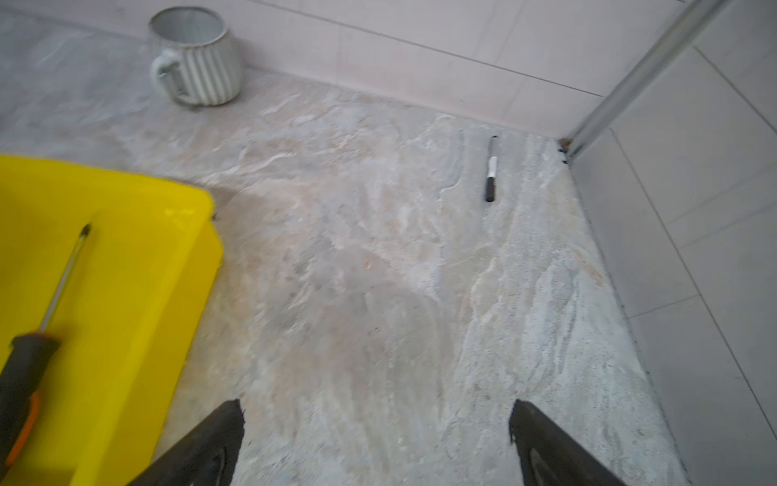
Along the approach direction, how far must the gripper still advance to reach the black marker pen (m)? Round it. 0.37m
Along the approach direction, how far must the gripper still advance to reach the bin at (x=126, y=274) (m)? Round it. 0.16m
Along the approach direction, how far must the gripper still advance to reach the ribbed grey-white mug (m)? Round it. 0.34m
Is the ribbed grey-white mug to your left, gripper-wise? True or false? true
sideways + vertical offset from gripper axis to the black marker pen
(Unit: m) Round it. right by 0.17m / up by 0.00m
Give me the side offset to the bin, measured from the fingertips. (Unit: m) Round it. left by 0.24m
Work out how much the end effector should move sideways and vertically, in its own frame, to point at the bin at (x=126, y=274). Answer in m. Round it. left by 0.24m / down by 0.05m
